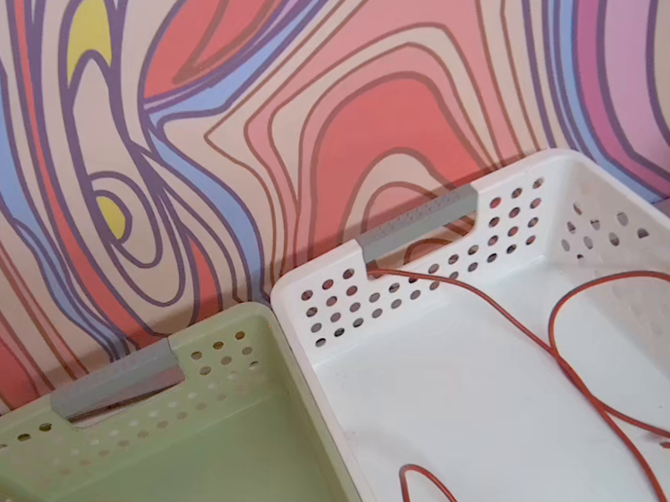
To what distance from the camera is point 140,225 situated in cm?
33.4

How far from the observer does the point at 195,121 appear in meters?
0.31

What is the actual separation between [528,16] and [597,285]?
164 mm

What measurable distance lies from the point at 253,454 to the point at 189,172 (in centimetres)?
17.8

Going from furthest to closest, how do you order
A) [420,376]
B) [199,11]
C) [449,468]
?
[420,376] → [449,468] → [199,11]

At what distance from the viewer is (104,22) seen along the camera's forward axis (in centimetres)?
25.9

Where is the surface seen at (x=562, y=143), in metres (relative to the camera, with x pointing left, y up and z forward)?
(-0.151, 0.067, 0.399)

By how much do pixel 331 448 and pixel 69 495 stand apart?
213mm

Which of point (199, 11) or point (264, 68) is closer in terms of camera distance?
point (199, 11)

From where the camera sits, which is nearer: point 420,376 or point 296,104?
point 296,104

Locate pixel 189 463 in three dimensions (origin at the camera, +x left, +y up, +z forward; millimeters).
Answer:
(101, -137, 338)

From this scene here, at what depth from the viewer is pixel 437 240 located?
0.37 meters

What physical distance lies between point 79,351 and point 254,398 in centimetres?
15.0

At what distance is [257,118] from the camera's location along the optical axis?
316 millimetres

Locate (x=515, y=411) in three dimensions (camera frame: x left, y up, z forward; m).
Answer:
(-0.108, -0.094, 0.338)

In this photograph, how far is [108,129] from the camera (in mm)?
291

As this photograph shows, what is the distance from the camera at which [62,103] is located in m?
0.27

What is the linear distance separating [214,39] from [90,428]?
0.766 ft

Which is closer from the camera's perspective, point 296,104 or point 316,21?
point 316,21

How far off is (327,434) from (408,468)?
8.7cm

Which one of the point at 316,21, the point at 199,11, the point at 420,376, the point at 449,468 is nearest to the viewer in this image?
the point at 199,11

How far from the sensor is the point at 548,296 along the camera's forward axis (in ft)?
1.27

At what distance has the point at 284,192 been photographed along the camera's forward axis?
1.160 feet
